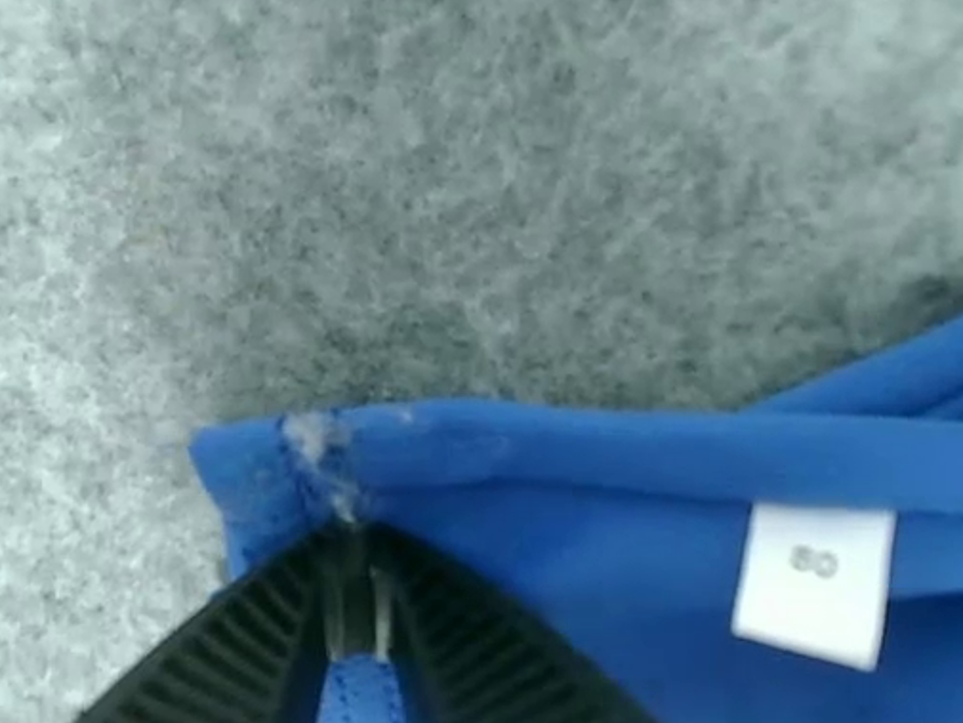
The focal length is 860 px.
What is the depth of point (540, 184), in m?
0.11
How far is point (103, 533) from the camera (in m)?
0.12
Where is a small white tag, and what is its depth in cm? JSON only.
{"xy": [815, 565], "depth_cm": 10.7}
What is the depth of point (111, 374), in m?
0.12
